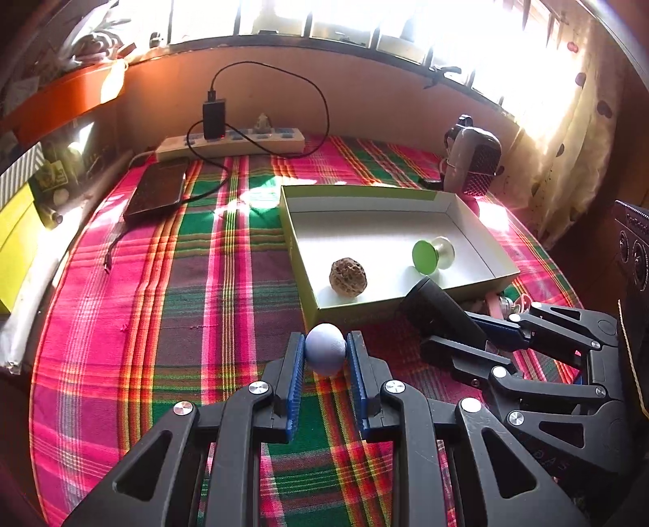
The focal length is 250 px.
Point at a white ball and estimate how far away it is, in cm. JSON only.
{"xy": [325, 353], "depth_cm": 10.8}
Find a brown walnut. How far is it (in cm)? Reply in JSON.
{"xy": [348, 278], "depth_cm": 18.3}
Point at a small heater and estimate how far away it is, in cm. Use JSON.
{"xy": [475, 160], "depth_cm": 31.1}
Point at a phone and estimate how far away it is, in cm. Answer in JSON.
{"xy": [156, 193], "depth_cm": 24.2}
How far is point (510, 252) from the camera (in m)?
0.307
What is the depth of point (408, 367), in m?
0.169
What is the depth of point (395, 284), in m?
0.219
